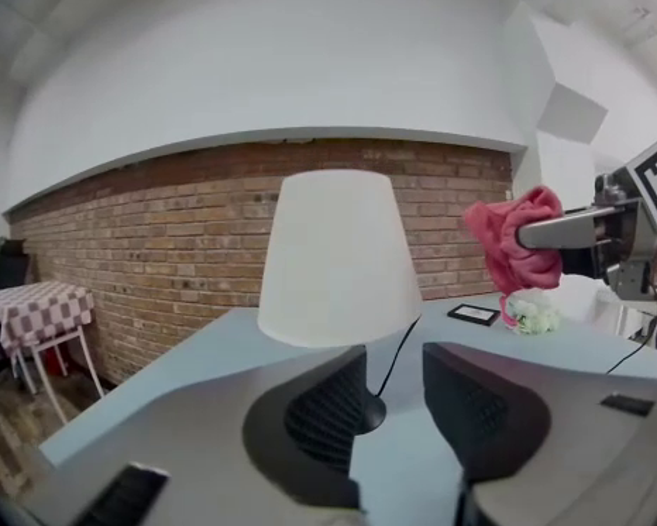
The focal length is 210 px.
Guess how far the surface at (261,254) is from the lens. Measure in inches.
34.7 inches
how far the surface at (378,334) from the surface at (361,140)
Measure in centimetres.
80.4 centimetres
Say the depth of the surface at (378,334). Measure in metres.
0.196 metres
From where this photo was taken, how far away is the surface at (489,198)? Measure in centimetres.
72.1 centimetres
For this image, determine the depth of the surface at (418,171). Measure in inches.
29.7 inches
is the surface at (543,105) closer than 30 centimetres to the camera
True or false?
False
